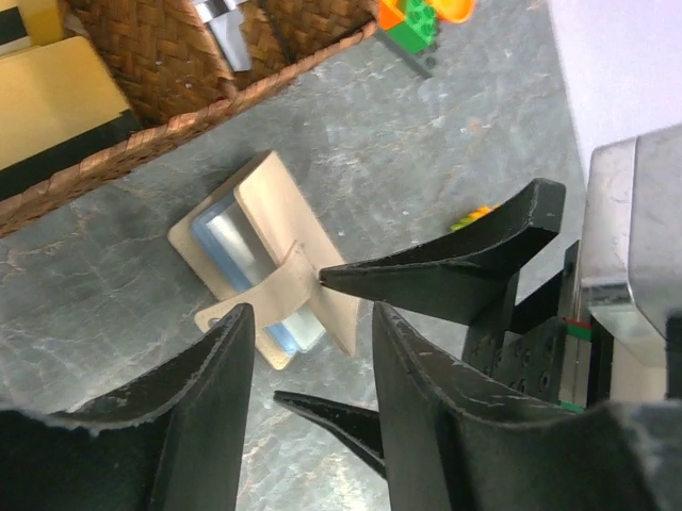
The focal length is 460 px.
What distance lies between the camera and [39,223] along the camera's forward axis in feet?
0.623

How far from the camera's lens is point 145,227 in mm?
221

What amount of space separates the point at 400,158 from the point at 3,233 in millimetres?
270

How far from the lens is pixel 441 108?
0.406m

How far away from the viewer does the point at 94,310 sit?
202mm

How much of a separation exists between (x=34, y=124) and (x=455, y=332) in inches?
13.06

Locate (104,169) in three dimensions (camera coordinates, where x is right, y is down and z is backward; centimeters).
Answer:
(-8.2, -3.0, -15.6)

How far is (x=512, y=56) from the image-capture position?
0.508 meters

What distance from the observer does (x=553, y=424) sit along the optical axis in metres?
0.035

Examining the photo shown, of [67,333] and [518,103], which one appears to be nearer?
[67,333]

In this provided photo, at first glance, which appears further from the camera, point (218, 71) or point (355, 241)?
point (355, 241)

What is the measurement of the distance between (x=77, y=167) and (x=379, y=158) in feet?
0.796

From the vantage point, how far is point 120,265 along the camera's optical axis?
0.212m

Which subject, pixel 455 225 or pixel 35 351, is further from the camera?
pixel 455 225

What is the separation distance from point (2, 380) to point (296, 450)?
161 mm

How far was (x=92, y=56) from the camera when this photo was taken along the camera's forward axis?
0.638 feet

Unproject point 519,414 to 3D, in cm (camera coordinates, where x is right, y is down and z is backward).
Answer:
(2.4, 2.2, -6.3)

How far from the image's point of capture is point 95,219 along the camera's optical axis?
0.674ft

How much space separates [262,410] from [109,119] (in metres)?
0.171

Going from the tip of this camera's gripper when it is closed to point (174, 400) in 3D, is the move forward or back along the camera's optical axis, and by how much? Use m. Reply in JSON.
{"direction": "back", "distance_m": 0.075}

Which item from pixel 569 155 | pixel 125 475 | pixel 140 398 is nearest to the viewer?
pixel 125 475

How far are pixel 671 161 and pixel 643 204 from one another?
0.011 metres

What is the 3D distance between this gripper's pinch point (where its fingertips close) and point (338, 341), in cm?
8.8

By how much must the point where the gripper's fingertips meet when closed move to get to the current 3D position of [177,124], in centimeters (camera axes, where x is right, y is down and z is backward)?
(-4.7, -6.4, -0.6)

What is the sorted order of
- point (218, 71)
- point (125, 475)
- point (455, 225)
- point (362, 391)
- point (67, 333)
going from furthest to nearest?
1. point (455, 225)
2. point (362, 391)
3. point (67, 333)
4. point (218, 71)
5. point (125, 475)

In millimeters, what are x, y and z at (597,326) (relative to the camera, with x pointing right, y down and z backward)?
(76, 21, -140)

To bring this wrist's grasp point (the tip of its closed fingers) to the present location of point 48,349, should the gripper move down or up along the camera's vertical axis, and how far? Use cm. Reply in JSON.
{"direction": "down", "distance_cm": 2.1}
